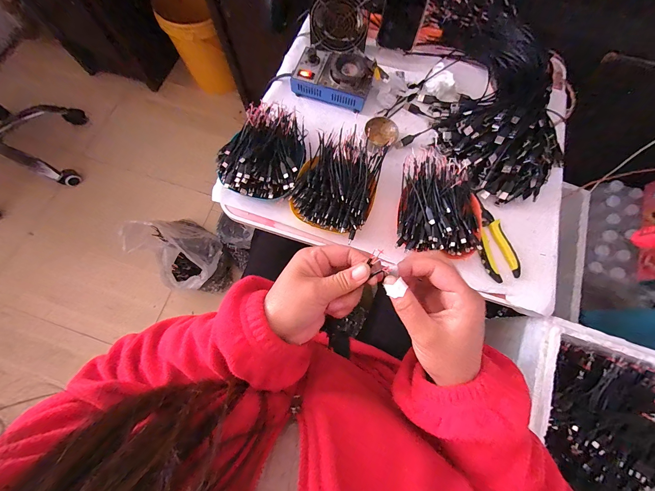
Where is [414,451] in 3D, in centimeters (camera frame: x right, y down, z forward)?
(7.8, 18.5, 24.8)

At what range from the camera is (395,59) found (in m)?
0.58

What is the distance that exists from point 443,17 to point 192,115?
108.9cm

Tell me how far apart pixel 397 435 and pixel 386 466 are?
0.139 feet

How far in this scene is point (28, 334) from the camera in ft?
3.17

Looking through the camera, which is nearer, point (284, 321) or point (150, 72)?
point (284, 321)

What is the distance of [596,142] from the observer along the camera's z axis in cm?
70.0

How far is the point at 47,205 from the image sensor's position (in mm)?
1031

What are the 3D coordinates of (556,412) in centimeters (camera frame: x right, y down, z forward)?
(37.6, 27.4, 45.3)

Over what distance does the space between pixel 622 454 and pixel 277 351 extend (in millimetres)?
550

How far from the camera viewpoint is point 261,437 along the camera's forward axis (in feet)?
0.67

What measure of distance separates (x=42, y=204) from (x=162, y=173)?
419 millimetres

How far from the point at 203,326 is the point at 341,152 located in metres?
0.34

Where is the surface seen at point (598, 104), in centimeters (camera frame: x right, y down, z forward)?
(63.5, -33.0, 64.6)

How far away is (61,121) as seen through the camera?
106.1cm

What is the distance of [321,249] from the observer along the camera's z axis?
10.63 inches

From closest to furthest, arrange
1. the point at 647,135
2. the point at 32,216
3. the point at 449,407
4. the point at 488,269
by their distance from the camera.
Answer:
1. the point at 449,407
2. the point at 488,269
3. the point at 647,135
4. the point at 32,216

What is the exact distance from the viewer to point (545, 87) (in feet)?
1.64

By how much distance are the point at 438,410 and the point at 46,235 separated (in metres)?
1.42

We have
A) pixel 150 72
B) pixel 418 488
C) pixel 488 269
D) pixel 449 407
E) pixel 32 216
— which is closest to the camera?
pixel 418 488

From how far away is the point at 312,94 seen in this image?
0.55 metres

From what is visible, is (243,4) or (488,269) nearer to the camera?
(488,269)

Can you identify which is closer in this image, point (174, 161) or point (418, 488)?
point (418, 488)
